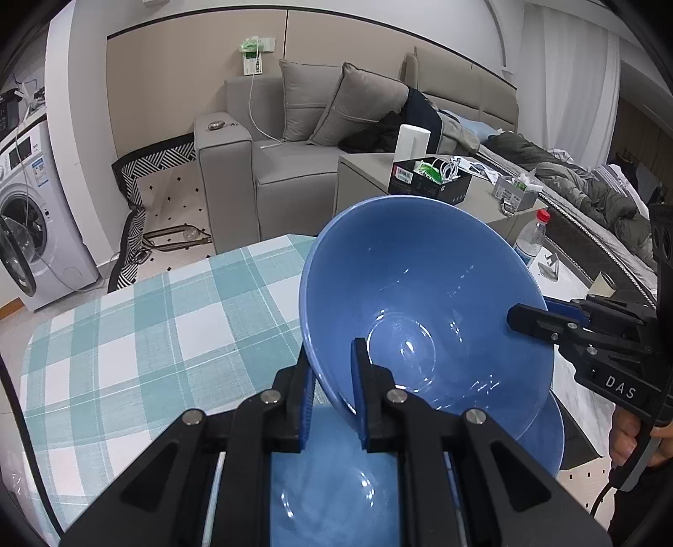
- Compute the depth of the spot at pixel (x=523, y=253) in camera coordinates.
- 18.4 inches
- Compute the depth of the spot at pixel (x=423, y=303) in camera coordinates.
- 7.6 inches
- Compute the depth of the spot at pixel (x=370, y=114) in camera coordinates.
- 39.9 inches
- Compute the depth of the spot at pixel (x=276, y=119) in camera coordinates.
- 46.9 inches
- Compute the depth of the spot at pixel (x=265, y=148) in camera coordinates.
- 42.4 inches
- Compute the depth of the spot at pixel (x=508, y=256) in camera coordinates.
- 6.3 inches
